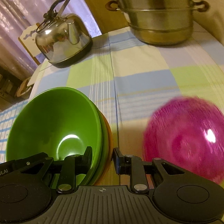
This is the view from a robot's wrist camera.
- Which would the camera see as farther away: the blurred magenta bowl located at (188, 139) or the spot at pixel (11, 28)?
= spot at pixel (11, 28)
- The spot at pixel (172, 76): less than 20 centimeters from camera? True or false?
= false
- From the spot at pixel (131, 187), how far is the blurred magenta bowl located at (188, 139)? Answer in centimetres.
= 22.2
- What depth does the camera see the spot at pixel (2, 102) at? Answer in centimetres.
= 145.4
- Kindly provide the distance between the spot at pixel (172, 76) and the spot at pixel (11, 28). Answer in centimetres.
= 182.1
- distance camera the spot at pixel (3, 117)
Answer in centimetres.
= 107.9
